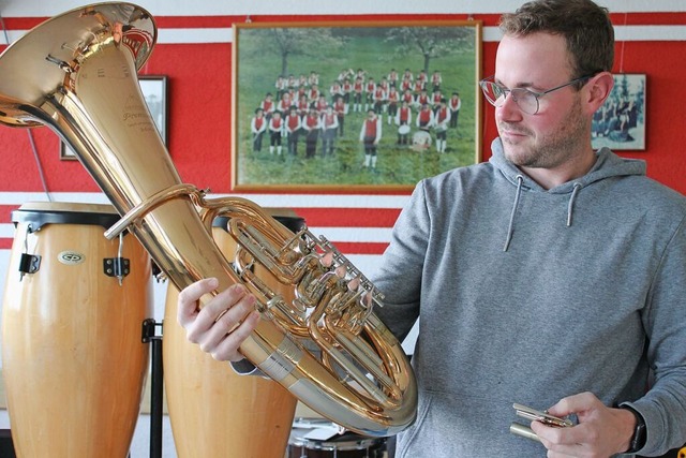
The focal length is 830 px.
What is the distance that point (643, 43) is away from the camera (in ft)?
10.7

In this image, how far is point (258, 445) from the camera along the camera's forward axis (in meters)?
2.14

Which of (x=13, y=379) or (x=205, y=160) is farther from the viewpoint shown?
(x=205, y=160)

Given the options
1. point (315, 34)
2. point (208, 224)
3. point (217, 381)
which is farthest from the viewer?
point (315, 34)

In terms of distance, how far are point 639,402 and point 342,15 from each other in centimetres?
255

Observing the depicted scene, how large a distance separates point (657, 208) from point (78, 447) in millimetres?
1660

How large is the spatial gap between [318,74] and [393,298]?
223 cm

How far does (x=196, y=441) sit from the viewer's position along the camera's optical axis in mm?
2154

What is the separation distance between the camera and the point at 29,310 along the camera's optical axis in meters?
2.18

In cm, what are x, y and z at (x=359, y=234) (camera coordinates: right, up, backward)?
(7, -2, -338)

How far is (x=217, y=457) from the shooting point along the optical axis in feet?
7.05

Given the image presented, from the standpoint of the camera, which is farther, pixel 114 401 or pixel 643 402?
pixel 114 401

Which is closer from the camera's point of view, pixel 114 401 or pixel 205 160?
pixel 114 401

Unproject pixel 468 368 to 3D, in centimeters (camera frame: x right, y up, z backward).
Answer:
(18, -20, -120)

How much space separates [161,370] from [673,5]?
2.41 meters

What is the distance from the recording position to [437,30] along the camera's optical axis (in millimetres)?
3336

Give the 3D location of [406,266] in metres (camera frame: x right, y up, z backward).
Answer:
(0.10, -0.06, -1.27)

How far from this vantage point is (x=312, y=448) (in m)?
2.25

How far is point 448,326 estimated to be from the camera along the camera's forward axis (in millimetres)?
1219

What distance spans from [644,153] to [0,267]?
8.83 ft

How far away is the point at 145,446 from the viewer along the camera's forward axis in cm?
311

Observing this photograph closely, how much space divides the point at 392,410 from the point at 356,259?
7.42ft

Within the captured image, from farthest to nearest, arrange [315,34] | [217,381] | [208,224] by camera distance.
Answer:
1. [315,34]
2. [217,381]
3. [208,224]
